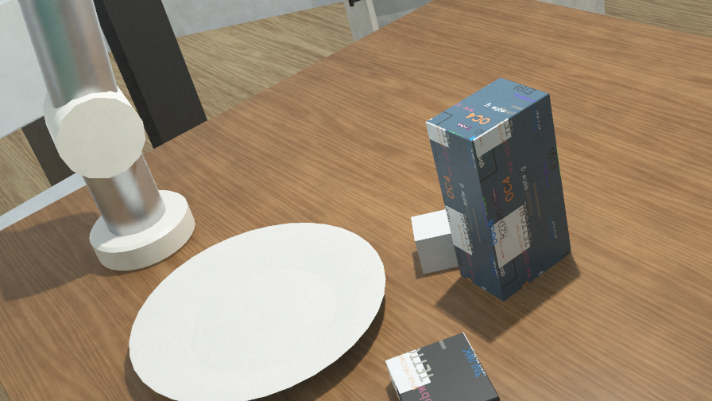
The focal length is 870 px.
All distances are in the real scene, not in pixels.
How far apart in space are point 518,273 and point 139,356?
0.375 m

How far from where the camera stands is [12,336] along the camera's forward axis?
96.9 cm

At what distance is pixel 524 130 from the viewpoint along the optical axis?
757 mm

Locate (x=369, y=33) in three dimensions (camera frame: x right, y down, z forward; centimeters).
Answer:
(3.2, -41.1, 214.6)

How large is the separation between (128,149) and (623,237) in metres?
0.528

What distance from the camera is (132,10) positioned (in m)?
2.054

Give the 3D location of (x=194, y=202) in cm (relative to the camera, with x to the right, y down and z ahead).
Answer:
(-20.7, 0.3, 111.5)

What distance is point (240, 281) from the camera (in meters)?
0.944

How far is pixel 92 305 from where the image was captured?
981mm

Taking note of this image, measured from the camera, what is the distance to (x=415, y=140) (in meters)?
1.108

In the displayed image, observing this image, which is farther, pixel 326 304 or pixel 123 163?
pixel 123 163

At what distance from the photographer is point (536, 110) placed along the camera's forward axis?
0.757 meters

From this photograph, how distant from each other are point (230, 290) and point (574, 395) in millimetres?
390

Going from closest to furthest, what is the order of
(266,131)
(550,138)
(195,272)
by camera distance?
(550,138)
(195,272)
(266,131)

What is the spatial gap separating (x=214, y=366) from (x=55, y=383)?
0.177 metres

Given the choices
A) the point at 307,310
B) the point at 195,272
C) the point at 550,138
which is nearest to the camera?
the point at 550,138

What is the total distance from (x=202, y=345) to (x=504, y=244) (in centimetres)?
31.6

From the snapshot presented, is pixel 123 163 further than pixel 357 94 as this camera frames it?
No

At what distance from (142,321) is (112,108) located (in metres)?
0.228

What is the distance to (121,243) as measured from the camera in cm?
100.7

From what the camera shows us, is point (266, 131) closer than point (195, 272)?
No

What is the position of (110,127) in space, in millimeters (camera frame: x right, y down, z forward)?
(-263, -78, 935)

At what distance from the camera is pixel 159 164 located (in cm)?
122.7
